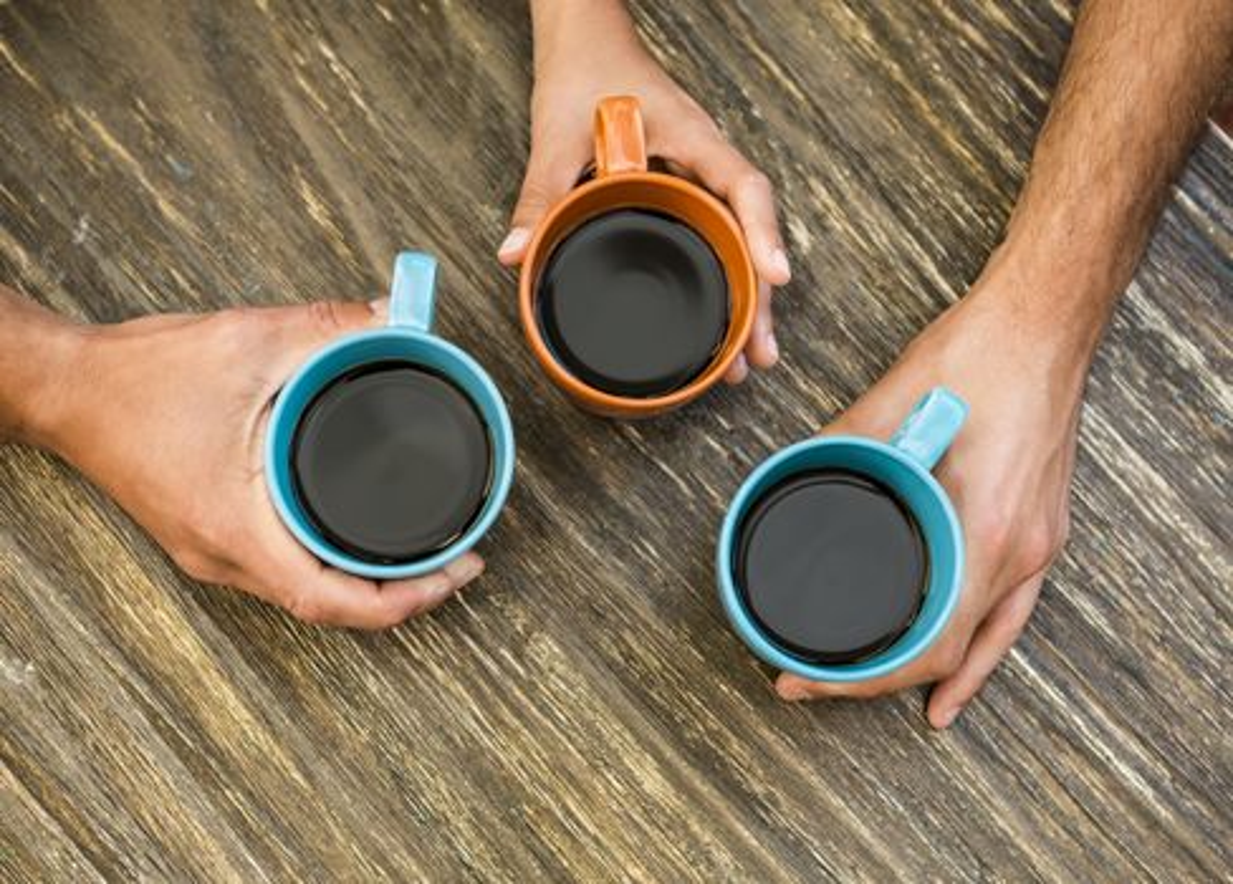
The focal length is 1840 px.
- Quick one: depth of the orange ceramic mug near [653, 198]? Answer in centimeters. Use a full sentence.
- The z-distance from the camera to the orange ceramic mug near [653, 198] is 67 cm.
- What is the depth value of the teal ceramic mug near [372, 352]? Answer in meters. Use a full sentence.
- The camera is separated from the teal ceramic mug near [372, 352] by 0.65 m.
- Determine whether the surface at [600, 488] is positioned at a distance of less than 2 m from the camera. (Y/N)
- Y
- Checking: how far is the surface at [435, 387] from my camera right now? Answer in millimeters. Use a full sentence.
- The surface at [435, 387] lies at roughly 666 mm from the camera.
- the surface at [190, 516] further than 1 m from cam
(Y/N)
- N
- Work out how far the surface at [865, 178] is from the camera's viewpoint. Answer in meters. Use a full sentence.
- The surface at [865, 178] appears at a camera distance of 0.75 m.
